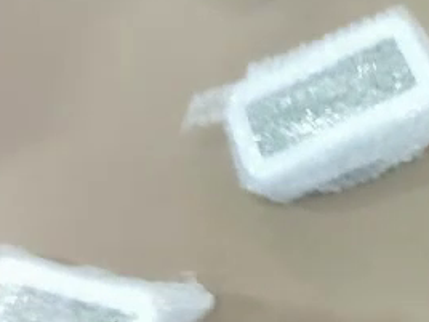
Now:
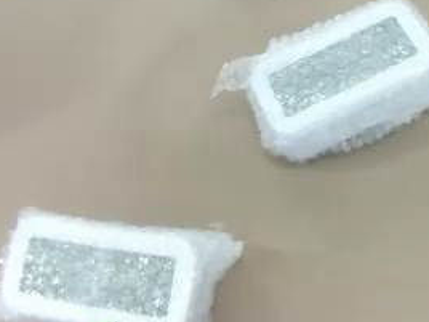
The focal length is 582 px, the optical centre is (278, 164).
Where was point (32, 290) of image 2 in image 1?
out of view
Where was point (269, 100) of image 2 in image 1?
[246, 136]
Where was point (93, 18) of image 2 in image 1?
[79, 26]
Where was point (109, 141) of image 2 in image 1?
[88, 167]
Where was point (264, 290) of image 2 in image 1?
out of view
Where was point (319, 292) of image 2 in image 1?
out of view
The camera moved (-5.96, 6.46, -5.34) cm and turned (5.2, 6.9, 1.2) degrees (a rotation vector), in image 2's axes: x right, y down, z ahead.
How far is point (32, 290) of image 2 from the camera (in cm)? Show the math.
Match in image 1: out of view, so can't triangulate
Depth by eye ≈ 36.9 cm
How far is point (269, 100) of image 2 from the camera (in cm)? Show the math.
Match in image 1: (246, 136)
Lens distortion: small
With the camera's turn undone = (246, 136) rotated by (-5.2, -6.9, -1.2) degrees = (175, 190)
Disparity in x = 175 - 269 = -94 px
Pixels from centre = 175 - 278 = -103 px
Depth = (focal length × move right - pixels from centre × move ahead) / disparity = (582 × (-5.96) - (-103) × (-5.34)) / (-94) = (-3468.72 - 550.02) / (-94) = -4018.74 / (-94) = 42.8 cm
